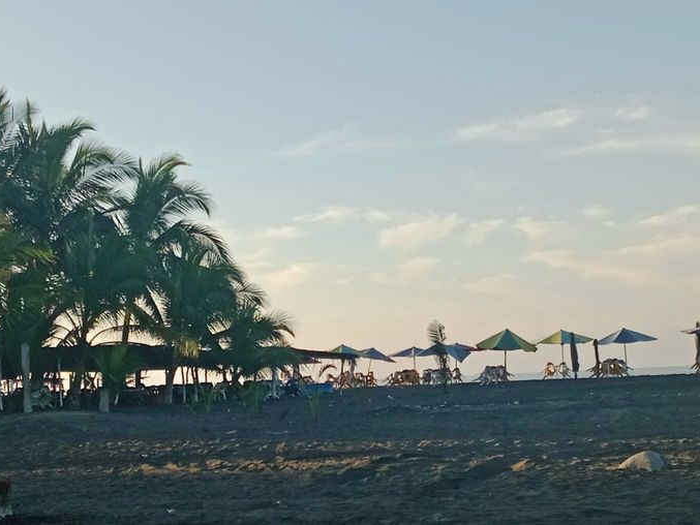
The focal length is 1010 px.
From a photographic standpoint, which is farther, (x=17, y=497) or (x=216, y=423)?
(x=216, y=423)

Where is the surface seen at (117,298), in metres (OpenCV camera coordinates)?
(-5.65, 0.87, 24.55)

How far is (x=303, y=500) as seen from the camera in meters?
8.78

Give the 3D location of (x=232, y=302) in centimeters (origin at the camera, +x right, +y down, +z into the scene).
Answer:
(-369, 125, 3161)

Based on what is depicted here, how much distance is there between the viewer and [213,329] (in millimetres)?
32016

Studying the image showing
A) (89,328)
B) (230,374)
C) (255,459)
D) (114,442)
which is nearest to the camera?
(255,459)

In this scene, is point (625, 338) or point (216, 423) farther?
point (625, 338)

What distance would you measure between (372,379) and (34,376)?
22.0 m

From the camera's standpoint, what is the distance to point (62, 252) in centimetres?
2670

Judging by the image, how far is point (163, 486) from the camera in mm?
10304

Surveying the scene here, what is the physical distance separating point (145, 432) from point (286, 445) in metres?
4.87

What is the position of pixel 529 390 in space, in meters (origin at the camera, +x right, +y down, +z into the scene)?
(5.44, 3.86, 30.51)

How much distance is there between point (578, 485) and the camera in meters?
8.60

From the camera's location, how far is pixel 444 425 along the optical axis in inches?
681

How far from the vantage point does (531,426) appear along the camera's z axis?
625 inches

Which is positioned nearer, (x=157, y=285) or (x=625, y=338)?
(x=157, y=285)

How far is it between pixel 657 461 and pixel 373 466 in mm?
2850

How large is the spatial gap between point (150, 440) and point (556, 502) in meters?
9.46

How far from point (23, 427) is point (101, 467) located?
6497 millimetres

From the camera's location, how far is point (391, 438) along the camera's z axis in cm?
1467

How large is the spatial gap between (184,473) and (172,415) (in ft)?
41.3

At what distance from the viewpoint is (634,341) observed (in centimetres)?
4127

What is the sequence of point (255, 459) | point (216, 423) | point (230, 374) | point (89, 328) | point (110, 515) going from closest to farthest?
point (110, 515), point (255, 459), point (216, 423), point (89, 328), point (230, 374)
